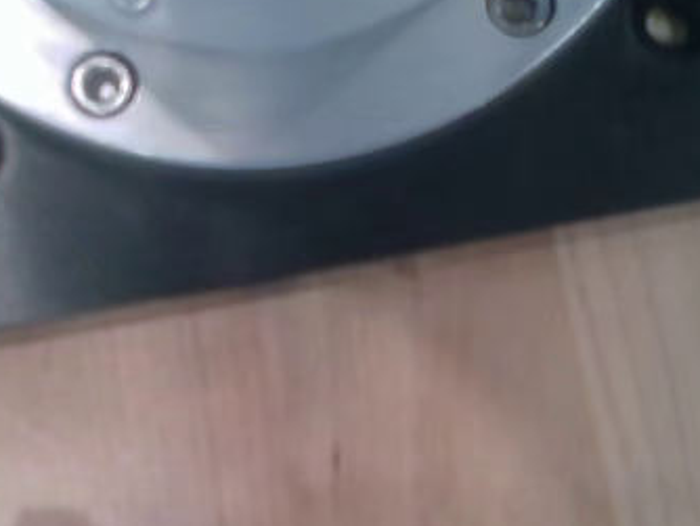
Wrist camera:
Q: am i right that the black base plate at (327, 212) is further from camera than the silver flange at (265, 17)
Return a boolean.
A: True
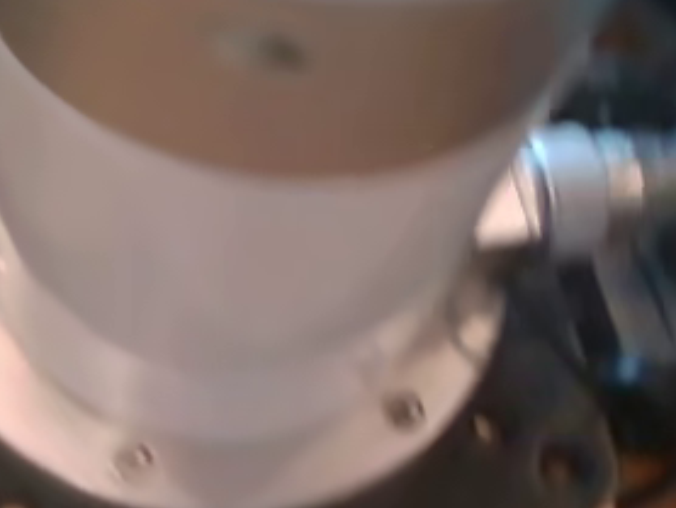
Q: am i right that the spot at (263, 441) is further from camera than the spot at (86, 1)
Return a boolean.
A: True
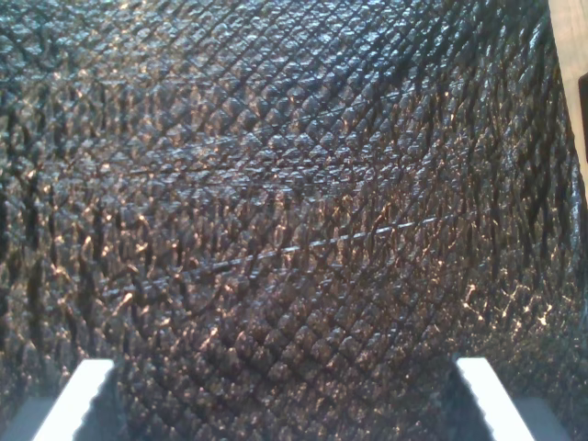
Q: am i right that the spot at (350, 269) is further from camera than the spot at (525, 59)
Return a boolean.
A: False
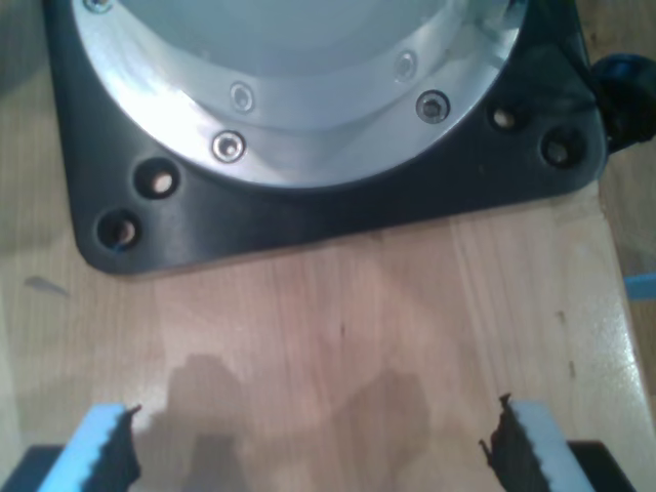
Q: am i right that the spot at (59, 72) is further from camera than the spot at (508, 21)
Return a boolean.
A: True
